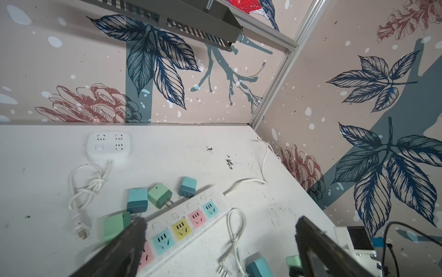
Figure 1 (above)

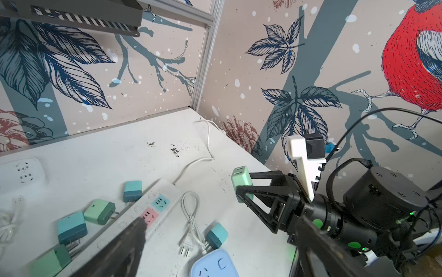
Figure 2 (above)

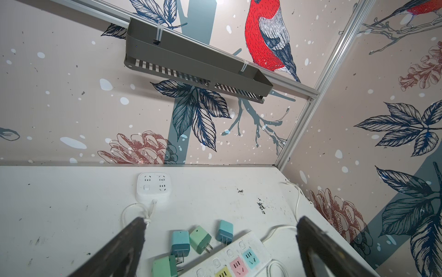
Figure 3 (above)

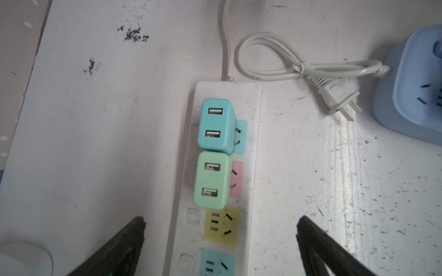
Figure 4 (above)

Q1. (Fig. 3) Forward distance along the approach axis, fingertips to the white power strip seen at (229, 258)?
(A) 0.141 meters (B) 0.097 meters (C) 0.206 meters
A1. A

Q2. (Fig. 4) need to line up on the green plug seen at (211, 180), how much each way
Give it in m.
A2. Left 0.005 meters; up 0.004 meters.

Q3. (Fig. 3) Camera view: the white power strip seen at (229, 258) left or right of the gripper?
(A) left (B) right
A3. B

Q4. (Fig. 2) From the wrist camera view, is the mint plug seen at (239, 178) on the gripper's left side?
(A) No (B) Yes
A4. A

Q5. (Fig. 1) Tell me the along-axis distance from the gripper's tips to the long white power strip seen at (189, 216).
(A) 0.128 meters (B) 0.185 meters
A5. B

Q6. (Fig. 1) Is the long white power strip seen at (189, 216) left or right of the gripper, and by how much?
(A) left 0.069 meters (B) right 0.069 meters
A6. A

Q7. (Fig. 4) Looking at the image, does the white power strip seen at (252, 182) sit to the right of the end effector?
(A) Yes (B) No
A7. A

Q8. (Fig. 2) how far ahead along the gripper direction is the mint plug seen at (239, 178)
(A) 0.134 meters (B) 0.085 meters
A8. A

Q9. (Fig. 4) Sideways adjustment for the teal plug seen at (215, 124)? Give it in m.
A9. Left 0.002 meters.

